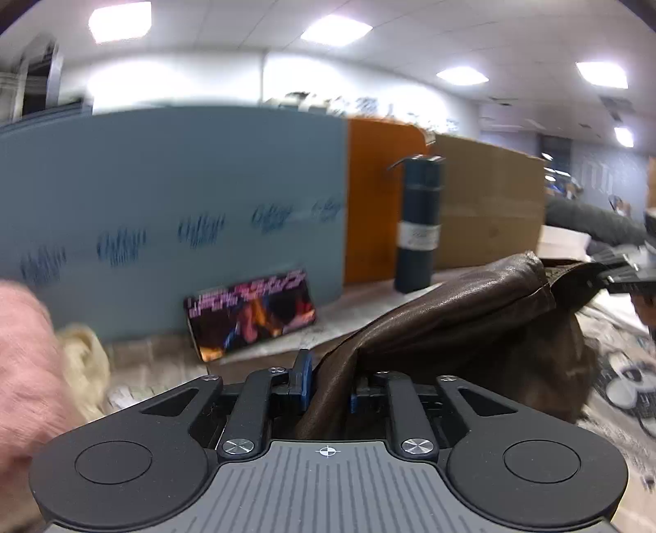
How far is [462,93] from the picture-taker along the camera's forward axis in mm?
4404

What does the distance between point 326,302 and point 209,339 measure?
194mm

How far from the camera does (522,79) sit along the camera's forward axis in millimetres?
3094

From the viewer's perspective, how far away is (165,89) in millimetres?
2784

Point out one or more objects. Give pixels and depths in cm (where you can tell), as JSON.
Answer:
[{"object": "brown jacket", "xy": [451, 312]}, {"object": "printed bedsheet", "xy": [615, 361]}, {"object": "blue board", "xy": [164, 197], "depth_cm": 26.4}, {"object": "dark bottle", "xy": [418, 226], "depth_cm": 45.9}]

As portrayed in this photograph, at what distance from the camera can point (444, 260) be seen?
62.2cm

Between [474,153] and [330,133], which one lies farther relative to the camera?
[474,153]

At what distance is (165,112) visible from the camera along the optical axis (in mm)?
236

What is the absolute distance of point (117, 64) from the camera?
7.649 ft

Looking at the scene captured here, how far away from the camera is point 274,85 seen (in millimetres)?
3396

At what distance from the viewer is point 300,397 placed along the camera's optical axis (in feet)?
0.318

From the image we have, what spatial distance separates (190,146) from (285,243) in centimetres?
16.7

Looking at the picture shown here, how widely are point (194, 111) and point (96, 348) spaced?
25.2 centimetres

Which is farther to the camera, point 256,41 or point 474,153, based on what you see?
point 256,41

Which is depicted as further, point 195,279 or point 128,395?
point 195,279

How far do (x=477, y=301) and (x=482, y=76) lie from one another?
5.037 meters

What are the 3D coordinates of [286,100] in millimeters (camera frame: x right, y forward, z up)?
(-575, 3440, 2360)

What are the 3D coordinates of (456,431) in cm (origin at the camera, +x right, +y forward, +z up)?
(3.4, 7.1, -4.0)
